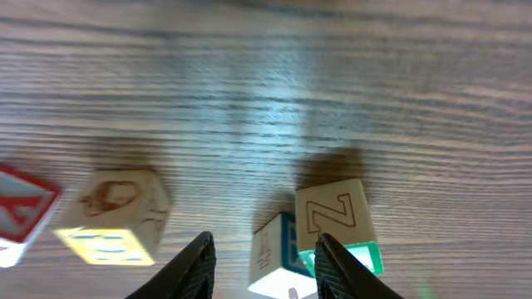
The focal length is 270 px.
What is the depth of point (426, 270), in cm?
17.7
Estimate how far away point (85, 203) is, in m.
0.108
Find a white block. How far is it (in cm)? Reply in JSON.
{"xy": [281, 279], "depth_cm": 12.4}
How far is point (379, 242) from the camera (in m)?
0.155
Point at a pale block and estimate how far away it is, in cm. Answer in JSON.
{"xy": [113, 224], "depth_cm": 10.1}
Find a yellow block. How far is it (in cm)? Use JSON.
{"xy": [104, 246], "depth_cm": 10.7}
